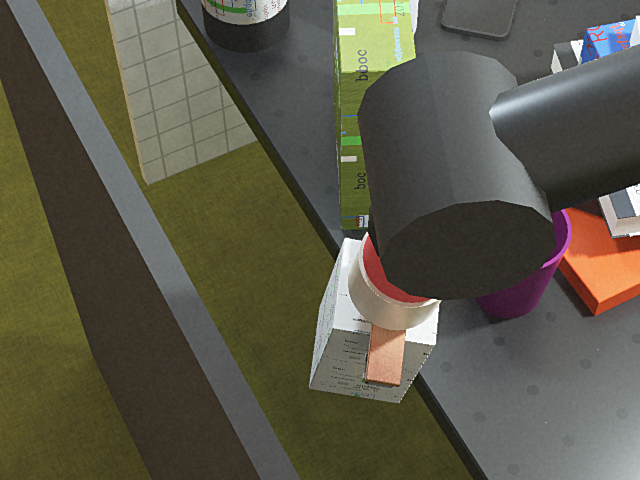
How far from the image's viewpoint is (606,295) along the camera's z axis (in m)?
1.070

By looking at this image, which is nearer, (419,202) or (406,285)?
(419,202)

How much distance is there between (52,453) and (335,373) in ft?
2.877

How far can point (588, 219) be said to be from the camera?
3.656 feet

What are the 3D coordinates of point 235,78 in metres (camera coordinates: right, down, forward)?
(-0.083, -0.159, 1.245)

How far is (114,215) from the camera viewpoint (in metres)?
0.863

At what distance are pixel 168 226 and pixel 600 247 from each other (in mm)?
930

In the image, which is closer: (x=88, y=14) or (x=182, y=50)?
(x=182, y=50)

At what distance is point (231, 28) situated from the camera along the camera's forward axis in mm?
1238

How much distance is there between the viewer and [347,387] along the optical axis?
3.092 feet

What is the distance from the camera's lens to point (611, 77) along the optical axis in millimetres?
643

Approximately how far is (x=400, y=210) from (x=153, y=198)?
1327mm

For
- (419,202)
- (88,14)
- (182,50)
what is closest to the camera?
(419,202)

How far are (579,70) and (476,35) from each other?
2.047ft

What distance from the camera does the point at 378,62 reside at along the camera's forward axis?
970mm

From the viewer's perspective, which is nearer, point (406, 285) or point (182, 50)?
point (406, 285)

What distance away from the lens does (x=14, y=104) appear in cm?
126.3

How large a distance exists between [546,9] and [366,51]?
1.250 feet

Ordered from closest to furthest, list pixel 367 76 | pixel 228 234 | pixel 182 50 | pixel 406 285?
pixel 406 285, pixel 367 76, pixel 182 50, pixel 228 234

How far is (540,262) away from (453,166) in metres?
0.080

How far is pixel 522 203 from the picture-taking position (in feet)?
2.052

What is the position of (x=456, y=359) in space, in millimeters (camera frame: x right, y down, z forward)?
(115, 100, 1063)

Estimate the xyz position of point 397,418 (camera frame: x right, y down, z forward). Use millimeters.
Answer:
(105, 242, 1714)
